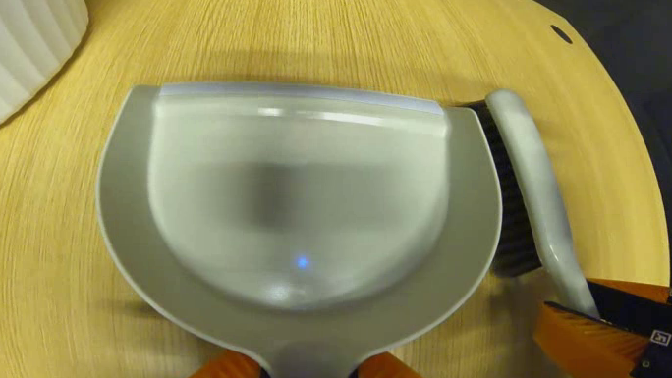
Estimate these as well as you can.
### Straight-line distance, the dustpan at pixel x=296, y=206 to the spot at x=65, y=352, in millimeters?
Around 187 mm.

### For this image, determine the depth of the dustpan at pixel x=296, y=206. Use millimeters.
I'd say 165 mm.

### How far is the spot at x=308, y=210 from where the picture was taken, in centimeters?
Looks like 16.5 cm.

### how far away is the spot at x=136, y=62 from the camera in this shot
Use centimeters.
The camera is 18.9 cm from the spot at x=136, y=62.

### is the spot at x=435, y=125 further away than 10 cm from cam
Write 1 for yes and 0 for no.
1

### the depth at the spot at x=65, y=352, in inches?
About 4.5 in from the camera.

